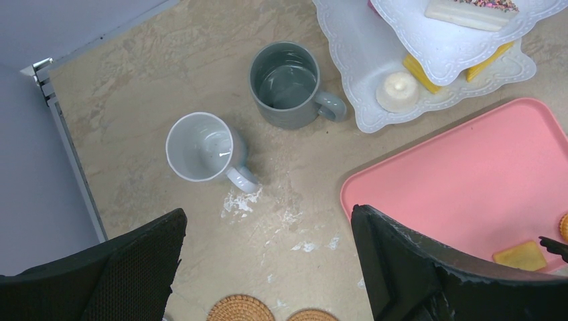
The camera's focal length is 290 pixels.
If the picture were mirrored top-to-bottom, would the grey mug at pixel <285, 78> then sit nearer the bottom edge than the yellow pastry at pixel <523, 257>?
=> yes
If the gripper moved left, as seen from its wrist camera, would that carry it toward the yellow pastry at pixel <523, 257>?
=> no
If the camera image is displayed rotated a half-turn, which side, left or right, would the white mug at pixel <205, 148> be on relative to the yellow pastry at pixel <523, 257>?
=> right
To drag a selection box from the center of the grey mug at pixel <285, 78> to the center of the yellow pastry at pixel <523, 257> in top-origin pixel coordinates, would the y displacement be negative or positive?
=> positive
